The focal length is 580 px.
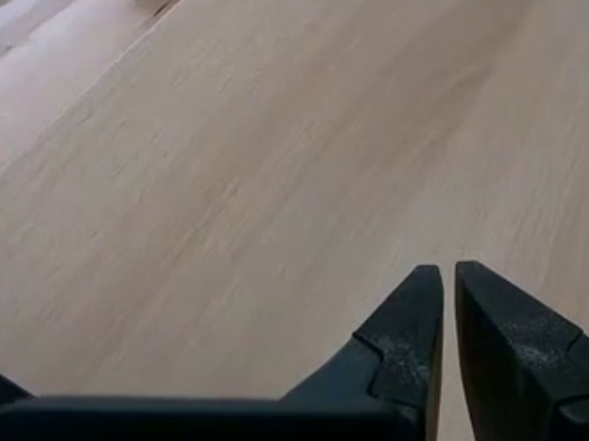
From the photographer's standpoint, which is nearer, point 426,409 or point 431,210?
point 426,409

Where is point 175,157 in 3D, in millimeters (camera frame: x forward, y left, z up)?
(204, 40, 22)

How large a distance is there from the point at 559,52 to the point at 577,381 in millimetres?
219

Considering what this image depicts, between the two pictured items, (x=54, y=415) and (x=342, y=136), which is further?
(x=342, y=136)

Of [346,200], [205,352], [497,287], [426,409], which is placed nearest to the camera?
[426,409]

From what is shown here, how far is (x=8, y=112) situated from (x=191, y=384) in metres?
0.262

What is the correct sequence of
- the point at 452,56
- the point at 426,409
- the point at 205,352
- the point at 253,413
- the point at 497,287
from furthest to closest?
the point at 452,56 > the point at 205,352 > the point at 497,287 > the point at 426,409 > the point at 253,413

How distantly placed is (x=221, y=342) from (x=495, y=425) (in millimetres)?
116

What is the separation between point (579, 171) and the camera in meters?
0.215

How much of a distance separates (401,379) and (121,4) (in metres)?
0.402

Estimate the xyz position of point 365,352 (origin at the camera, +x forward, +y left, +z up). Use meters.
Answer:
(0.070, -0.009, -0.016)

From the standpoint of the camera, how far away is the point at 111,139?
204mm

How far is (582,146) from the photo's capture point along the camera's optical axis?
22.0 cm

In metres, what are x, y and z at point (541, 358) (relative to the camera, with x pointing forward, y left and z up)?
(0.064, -0.029, -0.016)

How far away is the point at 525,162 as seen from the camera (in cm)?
21.5

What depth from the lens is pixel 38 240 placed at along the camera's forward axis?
0.621ft

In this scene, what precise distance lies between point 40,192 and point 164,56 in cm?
6.5

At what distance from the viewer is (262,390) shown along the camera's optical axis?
0.179 meters

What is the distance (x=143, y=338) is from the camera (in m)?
0.182

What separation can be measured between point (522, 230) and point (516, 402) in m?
0.149

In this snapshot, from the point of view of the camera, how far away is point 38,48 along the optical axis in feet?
1.276

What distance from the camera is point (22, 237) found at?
18.9cm

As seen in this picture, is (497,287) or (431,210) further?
(431,210)
